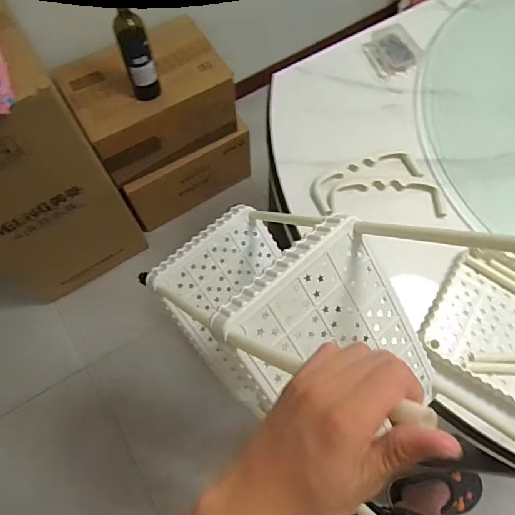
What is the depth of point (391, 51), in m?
0.856
